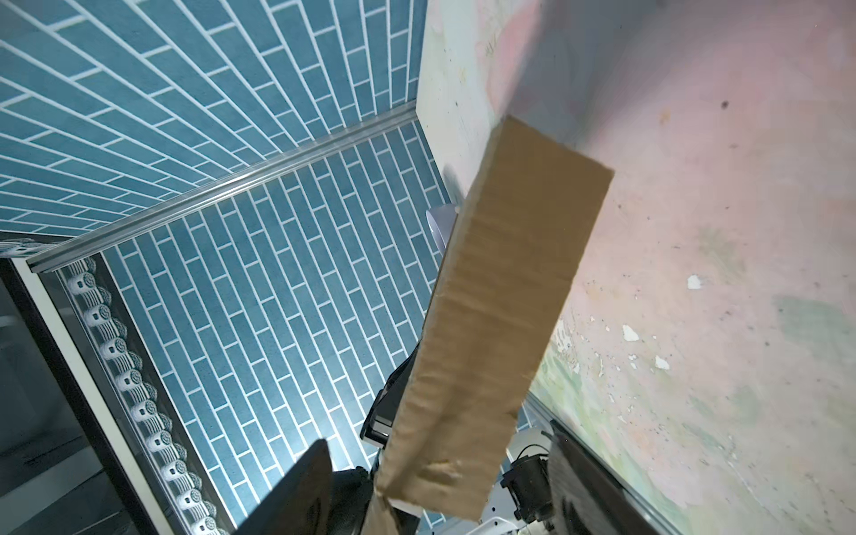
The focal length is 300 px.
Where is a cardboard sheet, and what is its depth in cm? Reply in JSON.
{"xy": [533, 203], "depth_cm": 11.9}
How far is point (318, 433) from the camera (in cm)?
79.4
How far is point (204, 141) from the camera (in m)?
0.571
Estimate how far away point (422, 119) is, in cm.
70.8
